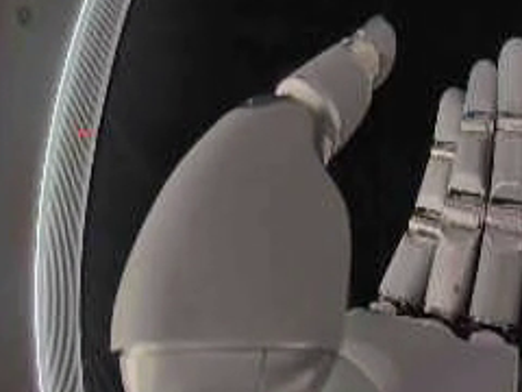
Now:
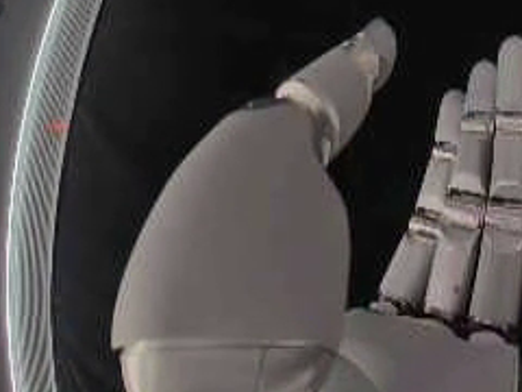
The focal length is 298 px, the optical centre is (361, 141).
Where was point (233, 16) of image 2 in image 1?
[263, 21]
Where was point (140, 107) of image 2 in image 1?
[169, 113]
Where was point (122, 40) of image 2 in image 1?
[149, 46]
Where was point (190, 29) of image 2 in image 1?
[218, 35]
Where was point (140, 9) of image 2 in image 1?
[166, 16]
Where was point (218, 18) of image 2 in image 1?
[247, 23]
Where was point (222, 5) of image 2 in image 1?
[251, 10]
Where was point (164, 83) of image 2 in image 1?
[193, 89]
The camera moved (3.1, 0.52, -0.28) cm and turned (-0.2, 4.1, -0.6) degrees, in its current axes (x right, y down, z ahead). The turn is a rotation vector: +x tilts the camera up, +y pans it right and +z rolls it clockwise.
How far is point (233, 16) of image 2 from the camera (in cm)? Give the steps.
Same point in image 1: (263, 21)
Lens distortion: too large to triangulate
Depth ≈ 77.2 cm
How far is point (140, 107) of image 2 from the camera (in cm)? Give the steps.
Same point in image 1: (169, 113)
Lens distortion: too large to triangulate
Depth ≈ 79.9 cm
